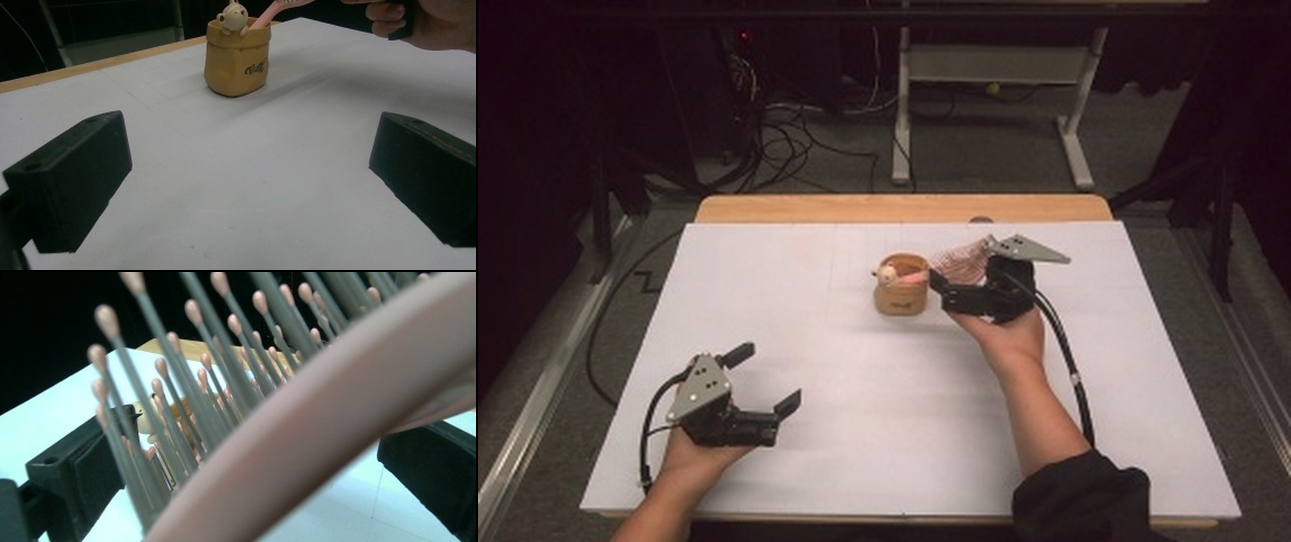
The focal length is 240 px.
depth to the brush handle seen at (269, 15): 0.281 m.
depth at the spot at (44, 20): 1.243 m.
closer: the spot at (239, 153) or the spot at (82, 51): The spot at (239, 153).
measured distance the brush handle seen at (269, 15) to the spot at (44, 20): 1.481 m.
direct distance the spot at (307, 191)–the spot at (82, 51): 1.694 m.
